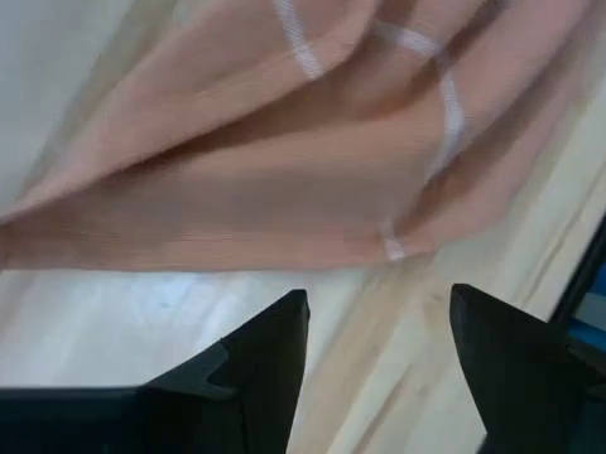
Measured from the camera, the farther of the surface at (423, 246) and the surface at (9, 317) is the surface at (423, 246).
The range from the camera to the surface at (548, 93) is 0.221 m.
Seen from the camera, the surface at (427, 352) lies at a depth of 0.228 m.
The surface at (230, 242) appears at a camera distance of 0.189 m.
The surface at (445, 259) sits 0.221 m from the camera.
